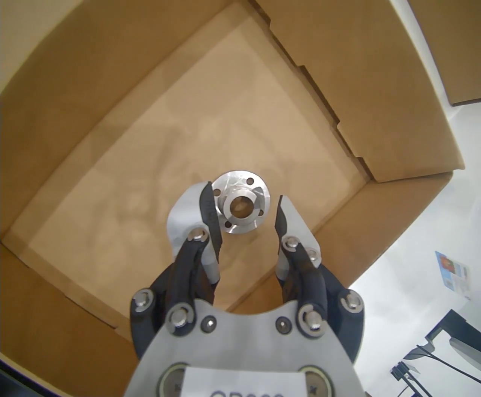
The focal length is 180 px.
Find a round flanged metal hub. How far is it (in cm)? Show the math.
Position in the image: (241, 193)
Opposite edges: (237, 170), (249, 231)
Apparent size = √((249 - 237)² + (231 - 170)²) = 62 px
Actual size ≈ 5.3 cm
Depth = focal length · actual size / apparent size = 180 · 5.3 / 62 = 15.4 cm
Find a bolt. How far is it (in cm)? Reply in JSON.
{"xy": [179, 316], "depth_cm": 6.0}
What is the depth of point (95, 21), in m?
0.072
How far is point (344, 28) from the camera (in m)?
0.109
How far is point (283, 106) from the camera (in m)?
0.153
